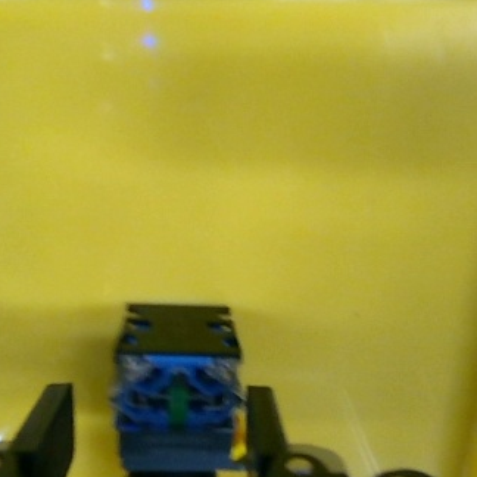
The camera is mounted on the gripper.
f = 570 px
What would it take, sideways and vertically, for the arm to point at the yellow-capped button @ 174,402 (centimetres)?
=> 0.4 cm to the right, 0.7 cm up.
